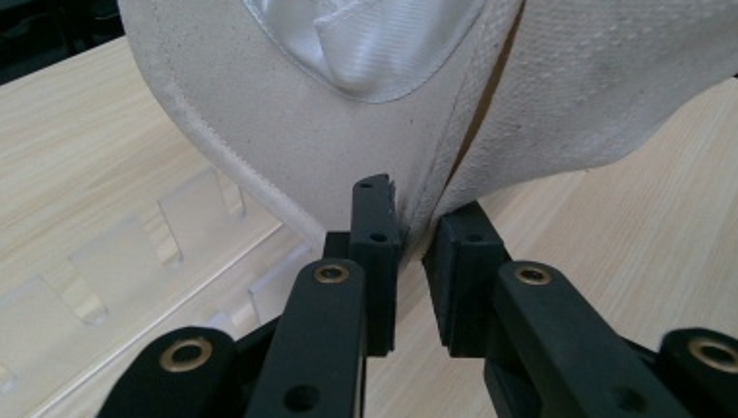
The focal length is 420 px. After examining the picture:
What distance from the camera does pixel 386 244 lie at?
0.265 ft

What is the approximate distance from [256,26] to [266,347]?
0.144 m

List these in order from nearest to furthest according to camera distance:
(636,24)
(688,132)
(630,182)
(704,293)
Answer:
(636,24)
(704,293)
(630,182)
(688,132)

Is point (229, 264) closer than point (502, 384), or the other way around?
point (502, 384)

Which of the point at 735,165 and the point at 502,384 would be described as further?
the point at 735,165

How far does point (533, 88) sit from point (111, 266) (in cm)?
18.1

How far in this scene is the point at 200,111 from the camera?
17.2 cm

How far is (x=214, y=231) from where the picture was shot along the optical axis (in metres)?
0.217

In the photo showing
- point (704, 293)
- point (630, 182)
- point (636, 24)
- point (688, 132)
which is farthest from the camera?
point (688, 132)

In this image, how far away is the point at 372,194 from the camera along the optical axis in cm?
10.2

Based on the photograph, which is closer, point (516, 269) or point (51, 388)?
point (516, 269)

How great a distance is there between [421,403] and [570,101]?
16.0 centimetres

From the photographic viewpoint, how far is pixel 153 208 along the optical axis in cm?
18.3

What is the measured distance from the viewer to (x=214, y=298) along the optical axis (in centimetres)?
22.3

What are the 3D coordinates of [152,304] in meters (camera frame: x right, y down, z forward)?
(-0.108, 0.048, 0.210)

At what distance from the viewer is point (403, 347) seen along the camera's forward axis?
0.207 m

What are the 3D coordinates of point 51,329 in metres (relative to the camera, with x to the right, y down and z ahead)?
(-0.130, 0.050, 0.174)

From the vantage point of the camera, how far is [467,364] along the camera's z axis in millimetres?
201

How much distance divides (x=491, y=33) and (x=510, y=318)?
0.046 metres

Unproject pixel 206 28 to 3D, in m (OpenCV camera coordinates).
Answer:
(-0.064, -0.072, 0.168)

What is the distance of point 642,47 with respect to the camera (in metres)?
0.067

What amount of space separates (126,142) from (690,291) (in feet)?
1.216
